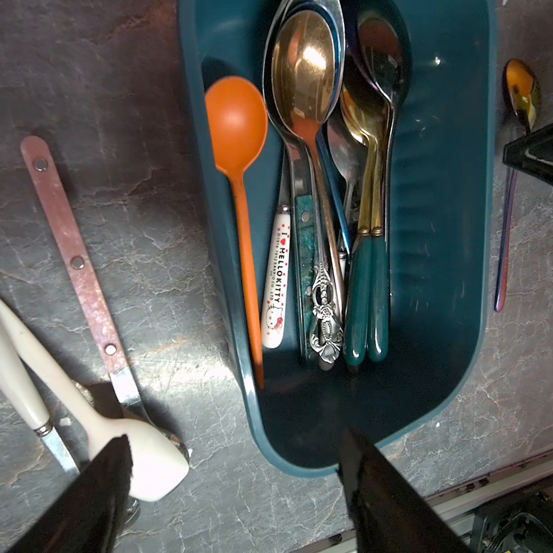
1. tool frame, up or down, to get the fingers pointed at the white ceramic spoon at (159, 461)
In the gripper's frame, the vertical direction toward the white ceramic spoon at (159, 461) is down.
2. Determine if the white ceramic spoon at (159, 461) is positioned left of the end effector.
Yes
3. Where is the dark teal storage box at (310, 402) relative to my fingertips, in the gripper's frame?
It's 49 millimetres right, 78 millimetres down and 88 millimetres forward.
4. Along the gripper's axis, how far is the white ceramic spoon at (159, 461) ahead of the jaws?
50 millimetres in the pointing direction.
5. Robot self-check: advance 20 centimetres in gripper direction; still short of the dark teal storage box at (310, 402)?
No
